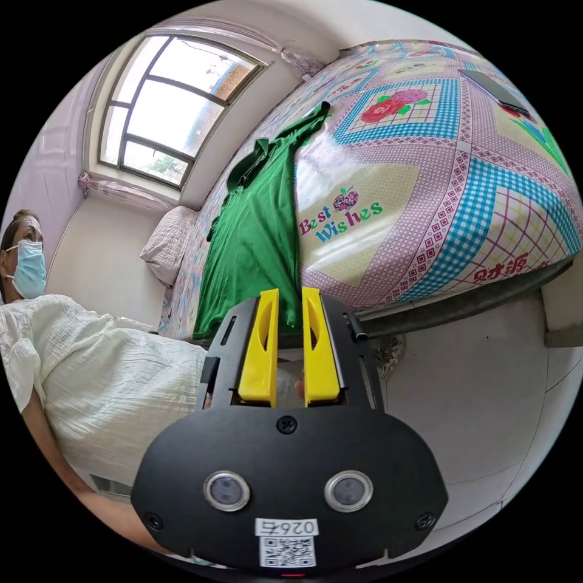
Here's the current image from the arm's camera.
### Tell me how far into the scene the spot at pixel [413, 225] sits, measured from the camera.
I'd say 6.5 in.

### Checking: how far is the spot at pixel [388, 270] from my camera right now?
Estimated at 7.3 in.

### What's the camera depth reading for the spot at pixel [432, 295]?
7.9 in or so.

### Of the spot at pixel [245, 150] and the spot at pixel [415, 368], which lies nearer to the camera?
The spot at pixel [415, 368] is the nearer one.

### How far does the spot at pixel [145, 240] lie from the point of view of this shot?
I'd say 93.6 in.

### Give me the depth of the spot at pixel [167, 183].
I'd say 91.4 in.

